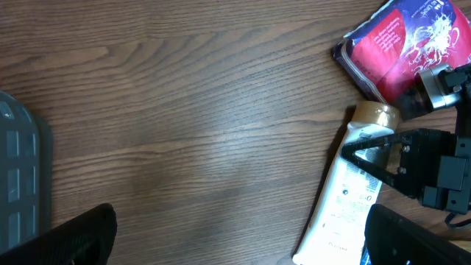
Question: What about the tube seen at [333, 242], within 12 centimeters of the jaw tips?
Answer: Nope

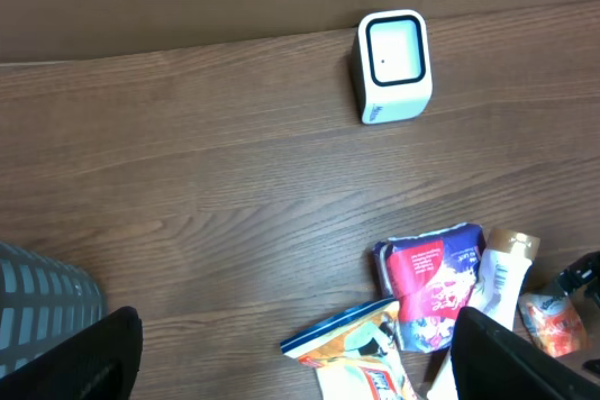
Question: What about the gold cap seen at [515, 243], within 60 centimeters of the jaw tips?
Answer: Yep

